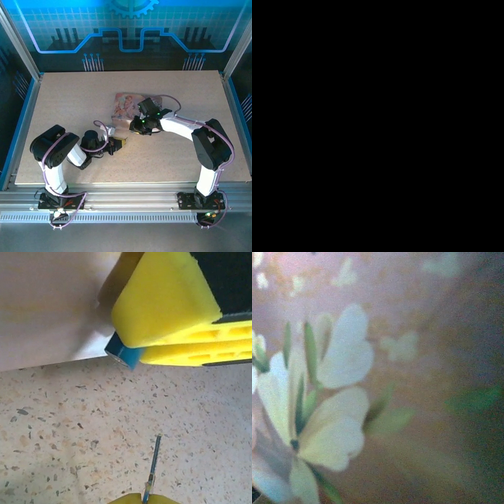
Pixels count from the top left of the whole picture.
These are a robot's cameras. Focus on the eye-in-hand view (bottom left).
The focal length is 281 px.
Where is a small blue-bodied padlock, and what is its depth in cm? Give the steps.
Pixel: (122, 352)
Edges: (109, 341), (138, 360)
Span in pixels = √((138 − 109)² + (360 − 341)²) = 35 px
Physical span ≈ 1.4 cm
Depth = focal length × physical span ÷ span in pixels = 281 × 1.4 ÷ 35 = 11.2 cm
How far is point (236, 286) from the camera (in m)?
0.079
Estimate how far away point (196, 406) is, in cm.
22.9
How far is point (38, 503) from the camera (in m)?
0.112
